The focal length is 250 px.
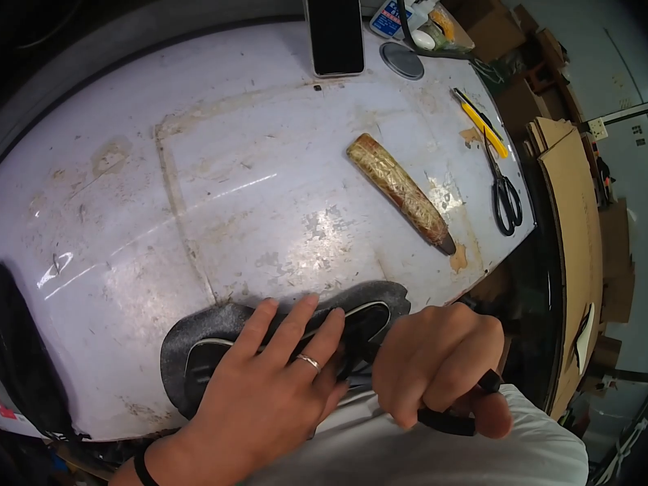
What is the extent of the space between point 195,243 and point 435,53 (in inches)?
19.44

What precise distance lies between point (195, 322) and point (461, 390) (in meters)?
0.215

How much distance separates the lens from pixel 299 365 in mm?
167

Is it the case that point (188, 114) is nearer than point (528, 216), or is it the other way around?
point (188, 114)

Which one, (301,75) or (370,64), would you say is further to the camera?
(370,64)

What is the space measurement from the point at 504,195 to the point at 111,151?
0.581 metres

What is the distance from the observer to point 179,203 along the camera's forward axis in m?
0.218

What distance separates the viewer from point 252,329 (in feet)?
0.595

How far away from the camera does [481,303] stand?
101.3 centimetres

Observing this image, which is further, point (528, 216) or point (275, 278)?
point (528, 216)

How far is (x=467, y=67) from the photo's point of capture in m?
0.368

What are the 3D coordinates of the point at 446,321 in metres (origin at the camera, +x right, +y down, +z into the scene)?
(0.080, 0.052, 0.145)

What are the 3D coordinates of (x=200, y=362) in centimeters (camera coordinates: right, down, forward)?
(-11.5, 11.2, 19.5)

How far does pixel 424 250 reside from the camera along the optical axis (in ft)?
0.964

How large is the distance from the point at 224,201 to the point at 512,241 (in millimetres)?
466

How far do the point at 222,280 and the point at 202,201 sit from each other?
8.0cm

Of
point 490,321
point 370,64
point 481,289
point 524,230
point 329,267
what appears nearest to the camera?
point 490,321

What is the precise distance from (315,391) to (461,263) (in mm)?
263

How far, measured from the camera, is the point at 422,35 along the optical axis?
12.60 inches

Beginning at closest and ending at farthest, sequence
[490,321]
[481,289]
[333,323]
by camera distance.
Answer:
[490,321] → [333,323] → [481,289]

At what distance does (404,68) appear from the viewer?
0.309 metres

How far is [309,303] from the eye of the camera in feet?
0.727

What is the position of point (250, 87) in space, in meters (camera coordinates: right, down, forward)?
(-0.084, -0.179, 0.241)
